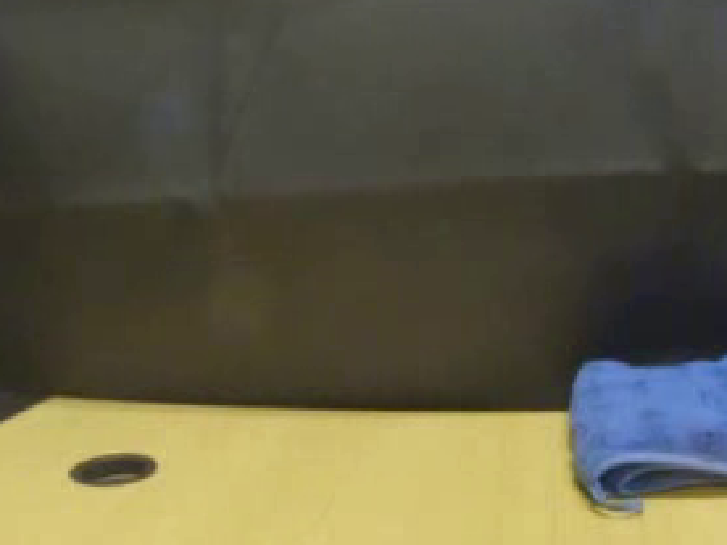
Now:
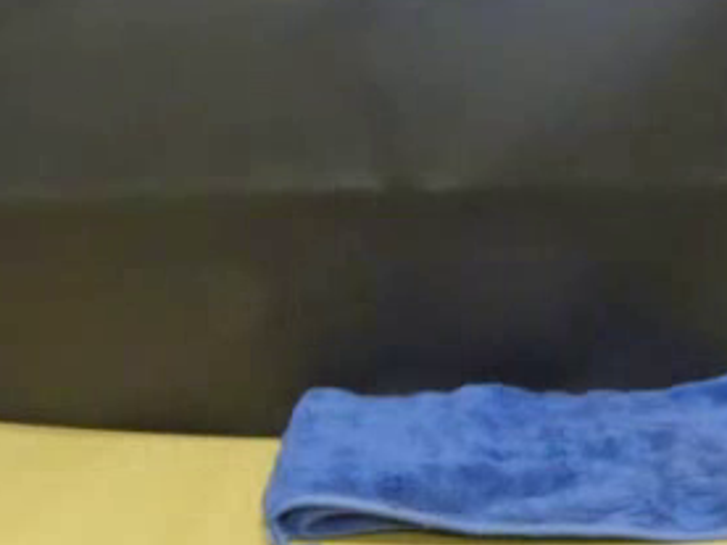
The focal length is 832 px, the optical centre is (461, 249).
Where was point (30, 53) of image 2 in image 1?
[309, 50]
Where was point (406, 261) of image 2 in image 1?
[684, 239]
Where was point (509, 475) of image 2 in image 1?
out of view
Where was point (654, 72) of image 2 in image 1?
out of view
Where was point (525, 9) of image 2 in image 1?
out of view
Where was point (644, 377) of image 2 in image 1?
out of view
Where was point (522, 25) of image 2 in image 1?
out of view
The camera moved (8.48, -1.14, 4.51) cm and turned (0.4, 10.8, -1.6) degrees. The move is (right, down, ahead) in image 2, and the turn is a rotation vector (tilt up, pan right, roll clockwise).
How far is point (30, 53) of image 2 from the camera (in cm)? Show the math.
In image 1: (309, 50)
Lens distortion: too large to triangulate
Depth ≈ 50.9 cm
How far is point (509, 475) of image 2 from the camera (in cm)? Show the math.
In image 1: out of view, so can't triangulate
Depth ≈ 45.4 cm
